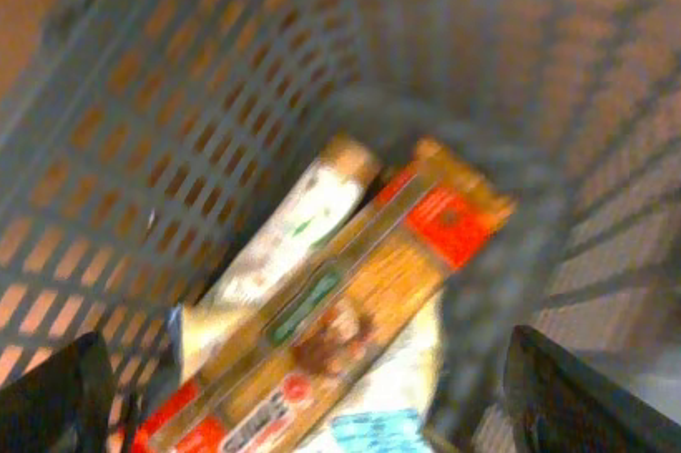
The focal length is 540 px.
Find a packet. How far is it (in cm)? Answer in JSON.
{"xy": [294, 359], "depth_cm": 36.5}
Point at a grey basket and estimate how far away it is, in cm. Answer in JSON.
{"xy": [593, 7], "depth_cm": 25.9}
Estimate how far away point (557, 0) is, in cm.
27.0
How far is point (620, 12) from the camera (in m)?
0.251
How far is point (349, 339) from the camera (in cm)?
36.6
